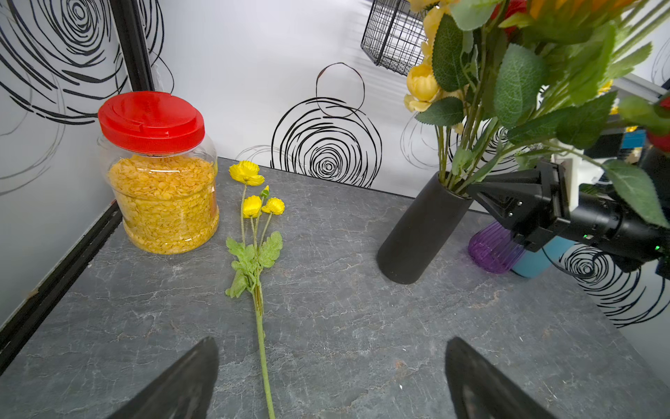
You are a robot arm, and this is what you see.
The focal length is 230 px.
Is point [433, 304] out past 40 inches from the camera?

No.

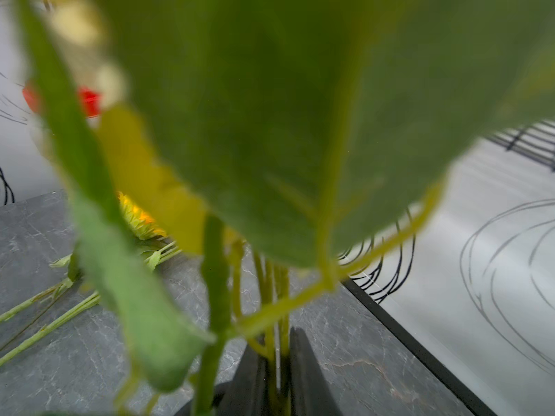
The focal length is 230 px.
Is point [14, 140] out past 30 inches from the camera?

No.

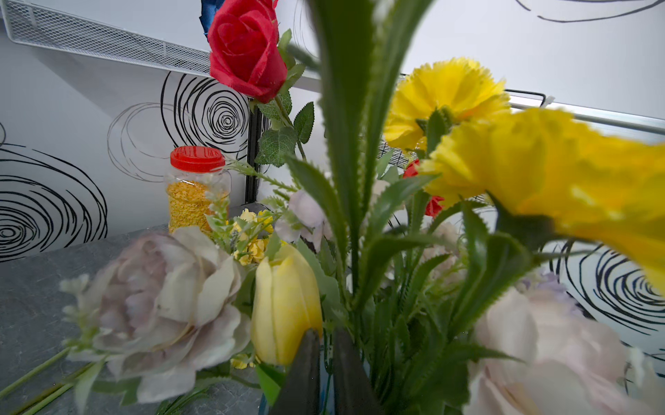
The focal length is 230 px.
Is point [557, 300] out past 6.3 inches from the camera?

No.

